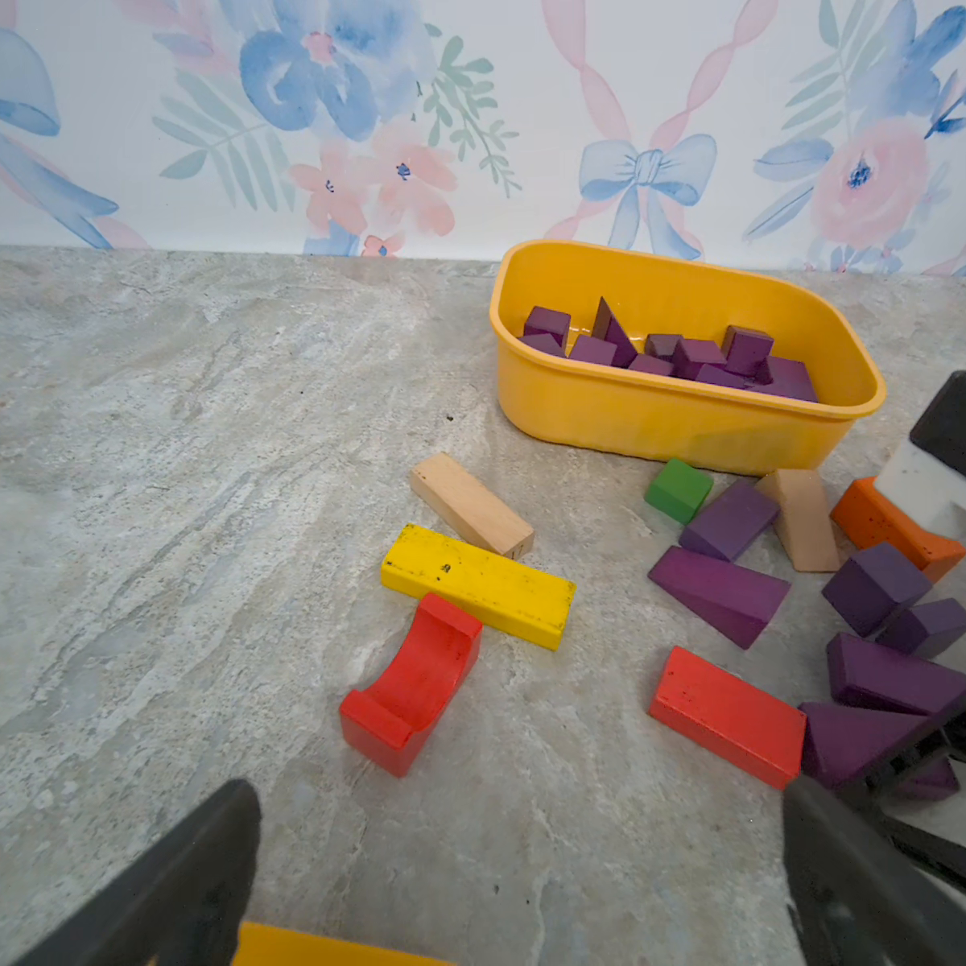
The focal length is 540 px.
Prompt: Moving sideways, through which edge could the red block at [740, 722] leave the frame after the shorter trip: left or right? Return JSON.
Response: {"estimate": "right"}

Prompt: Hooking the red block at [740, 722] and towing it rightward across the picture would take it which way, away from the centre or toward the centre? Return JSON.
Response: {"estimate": "away from the centre"}

